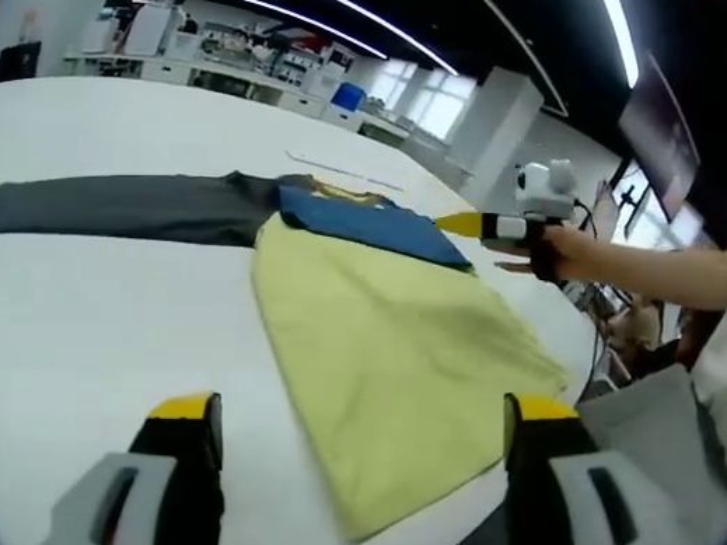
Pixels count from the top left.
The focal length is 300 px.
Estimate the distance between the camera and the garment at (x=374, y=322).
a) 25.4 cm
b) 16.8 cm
a) 25.4 cm
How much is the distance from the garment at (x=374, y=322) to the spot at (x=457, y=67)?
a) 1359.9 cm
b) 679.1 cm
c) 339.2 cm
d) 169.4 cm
b) 679.1 cm
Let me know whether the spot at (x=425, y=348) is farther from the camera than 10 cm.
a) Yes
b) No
a) Yes
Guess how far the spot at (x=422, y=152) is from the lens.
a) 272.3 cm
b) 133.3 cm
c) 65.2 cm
a) 272.3 cm
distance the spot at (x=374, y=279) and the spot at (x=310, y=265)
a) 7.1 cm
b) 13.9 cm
a) 7.1 cm
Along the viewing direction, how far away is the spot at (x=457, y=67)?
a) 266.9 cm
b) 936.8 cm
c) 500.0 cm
c) 500.0 cm
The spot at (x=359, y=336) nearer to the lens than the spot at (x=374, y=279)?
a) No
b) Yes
b) Yes
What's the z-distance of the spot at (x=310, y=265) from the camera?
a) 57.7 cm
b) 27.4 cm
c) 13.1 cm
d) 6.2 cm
b) 27.4 cm
